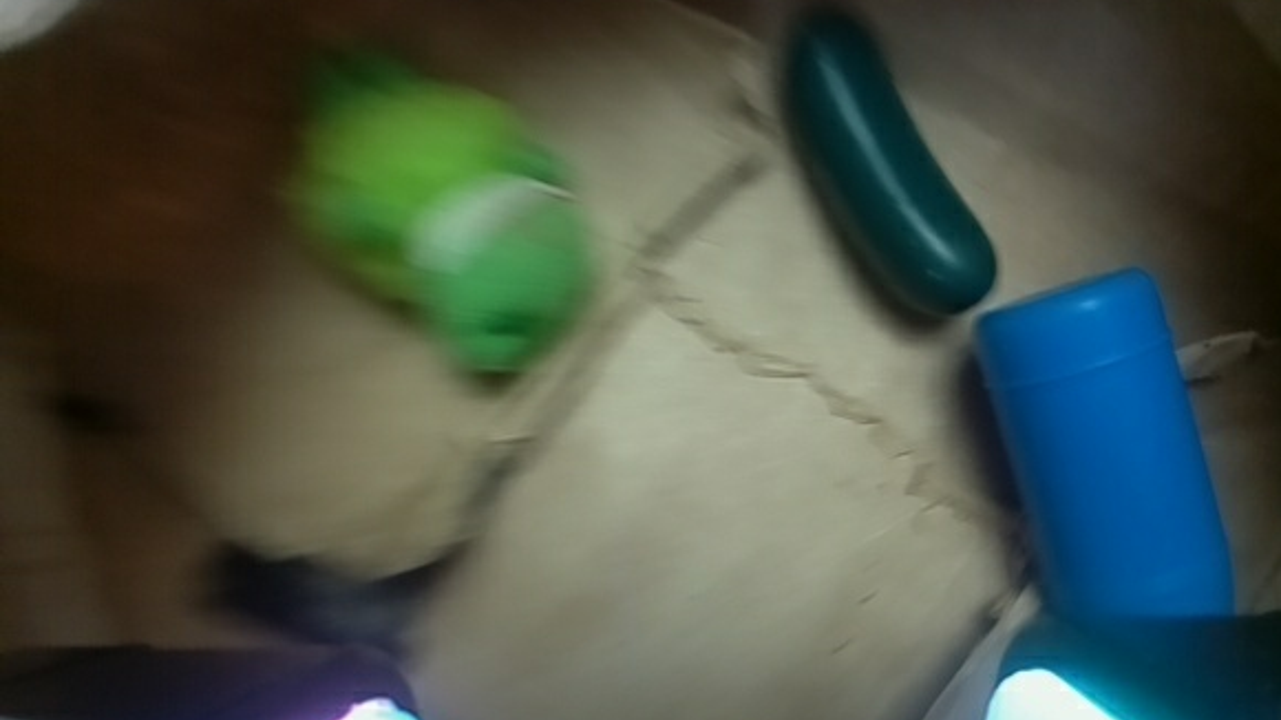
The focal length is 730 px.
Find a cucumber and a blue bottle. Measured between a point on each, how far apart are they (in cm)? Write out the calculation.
Cucumber: pixel (884, 162), depth ≈ 14.8 cm
Blue bottle: pixel (1105, 449), depth ≈ 12.5 cm
Difference in the image plane ≈ 6.7 cm
Depth difference = 14.8 - 12.5 = 2.3 cm
Straight-line distance = sqrt(difference in the image plane^2 + depth difference^2) = sqrt(6.7^2 + 2.3^2) = 7.1 cm
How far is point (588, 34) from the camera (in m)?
0.170
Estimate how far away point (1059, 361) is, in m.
0.126
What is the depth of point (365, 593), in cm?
15.7
